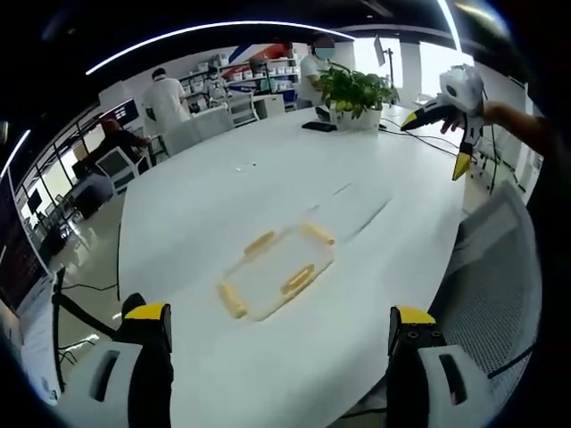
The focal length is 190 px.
Prompt: Compute the depth of point x=364, y=111 in camera coordinates. (Unit: m) Return JSON.
Response: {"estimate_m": 0.686}

Prompt: Which is the closer of the two, point x=170, y=83 or point x=332, y=79? Return JSON.
Response: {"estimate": "point x=332, y=79"}

Prompt: Could you estimate how far point x=353, y=316 is from the camera in m? Return JSON.
Response: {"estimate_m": 0.219}

Prompt: For this image, determine the depth of point x=201, y=122. (Unit: m) Return JSON.
Response: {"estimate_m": 0.947}

Prompt: Which has the larger distance to the camera, point x=161, y=233 or point x=344, y=260? Return JSON.
Response: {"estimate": "point x=161, y=233"}

Prompt: Estimate the real-world distance between point x=353, y=316 and point x=344, y=260. (Unit: m) Return JSON.
Response: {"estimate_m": 0.095}

